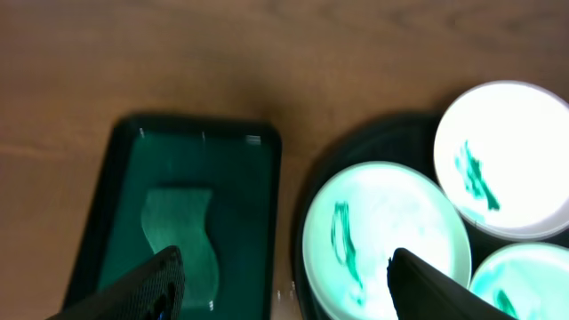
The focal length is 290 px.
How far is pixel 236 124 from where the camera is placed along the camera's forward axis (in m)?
0.341

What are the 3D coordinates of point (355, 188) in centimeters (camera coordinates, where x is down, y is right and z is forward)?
(3.2, 8.1, 34.1)

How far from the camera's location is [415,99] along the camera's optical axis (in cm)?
40.3

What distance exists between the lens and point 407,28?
1.462 ft

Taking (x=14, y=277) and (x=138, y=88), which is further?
(x=138, y=88)

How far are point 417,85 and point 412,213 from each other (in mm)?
188

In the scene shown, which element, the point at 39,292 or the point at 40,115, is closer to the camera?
the point at 39,292

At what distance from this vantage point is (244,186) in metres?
0.341

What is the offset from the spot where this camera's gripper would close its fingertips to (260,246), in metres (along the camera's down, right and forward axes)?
(0.062, -0.029, 0.224)

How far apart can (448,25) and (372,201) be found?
1.070ft

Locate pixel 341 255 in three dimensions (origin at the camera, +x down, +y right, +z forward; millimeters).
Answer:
(105, 61, 318)

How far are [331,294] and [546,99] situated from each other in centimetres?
34.8

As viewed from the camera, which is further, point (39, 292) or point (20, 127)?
point (20, 127)

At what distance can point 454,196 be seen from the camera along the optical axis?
13.47 inches

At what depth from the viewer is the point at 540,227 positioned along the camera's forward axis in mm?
332

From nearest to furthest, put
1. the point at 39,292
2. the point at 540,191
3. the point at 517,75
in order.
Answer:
the point at 39,292 → the point at 540,191 → the point at 517,75

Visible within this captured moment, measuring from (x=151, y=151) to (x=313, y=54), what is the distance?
0.255 meters

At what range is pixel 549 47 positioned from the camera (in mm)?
454

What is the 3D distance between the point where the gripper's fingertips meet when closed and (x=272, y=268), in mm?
235

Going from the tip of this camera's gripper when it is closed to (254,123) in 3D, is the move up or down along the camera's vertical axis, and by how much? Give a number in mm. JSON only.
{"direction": "up", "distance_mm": 78}

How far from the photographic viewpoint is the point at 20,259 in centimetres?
30.0

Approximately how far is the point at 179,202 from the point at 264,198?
0.308 ft

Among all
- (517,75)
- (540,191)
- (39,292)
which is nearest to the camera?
(39,292)

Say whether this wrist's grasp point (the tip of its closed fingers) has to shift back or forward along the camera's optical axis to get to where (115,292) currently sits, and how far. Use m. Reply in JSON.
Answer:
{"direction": "back", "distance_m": 0.032}

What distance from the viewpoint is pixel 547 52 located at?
451 mm

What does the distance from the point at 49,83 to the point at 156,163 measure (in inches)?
7.37

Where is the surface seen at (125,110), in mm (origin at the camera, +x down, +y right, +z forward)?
(-63, -204, 364)
